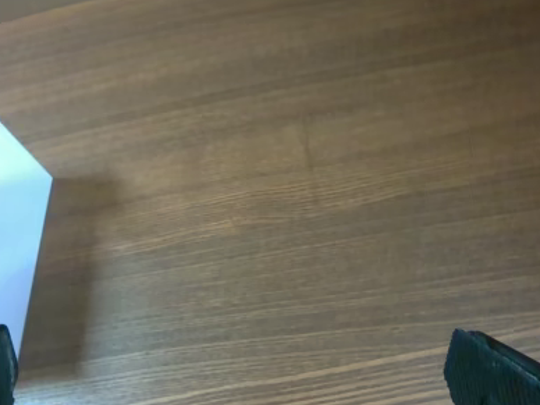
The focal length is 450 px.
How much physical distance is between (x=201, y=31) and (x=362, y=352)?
389 millimetres

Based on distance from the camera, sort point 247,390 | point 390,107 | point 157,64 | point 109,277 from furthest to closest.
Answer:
point 157,64, point 390,107, point 109,277, point 247,390

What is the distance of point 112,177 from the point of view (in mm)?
423

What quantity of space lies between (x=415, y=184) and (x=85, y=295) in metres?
0.29

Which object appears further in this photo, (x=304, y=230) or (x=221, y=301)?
(x=304, y=230)

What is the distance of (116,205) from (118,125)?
0.10m

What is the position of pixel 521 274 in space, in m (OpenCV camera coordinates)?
(0.181, 0.052, 0.339)

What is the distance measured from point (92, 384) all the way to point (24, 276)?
106 millimetres

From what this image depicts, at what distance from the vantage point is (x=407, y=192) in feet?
1.25

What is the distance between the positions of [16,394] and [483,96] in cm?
46.6

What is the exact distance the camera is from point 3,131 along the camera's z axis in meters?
0.36

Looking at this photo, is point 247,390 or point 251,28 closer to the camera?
point 247,390

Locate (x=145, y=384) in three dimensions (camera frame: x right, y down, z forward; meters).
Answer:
(-0.091, 0.132, 0.327)

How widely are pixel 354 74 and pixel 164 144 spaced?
0.20 metres

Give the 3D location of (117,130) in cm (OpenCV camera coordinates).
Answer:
(-15.7, -7.5, 45.3)

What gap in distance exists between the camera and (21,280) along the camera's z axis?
35.4 cm

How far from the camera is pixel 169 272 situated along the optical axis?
0.37 metres

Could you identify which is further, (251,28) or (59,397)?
(251,28)

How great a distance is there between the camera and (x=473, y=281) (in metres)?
0.34

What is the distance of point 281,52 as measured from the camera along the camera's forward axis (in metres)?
0.48

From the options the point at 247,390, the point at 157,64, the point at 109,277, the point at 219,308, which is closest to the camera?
the point at 247,390

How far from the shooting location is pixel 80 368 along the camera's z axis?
1.105 feet

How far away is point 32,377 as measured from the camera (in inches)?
13.23
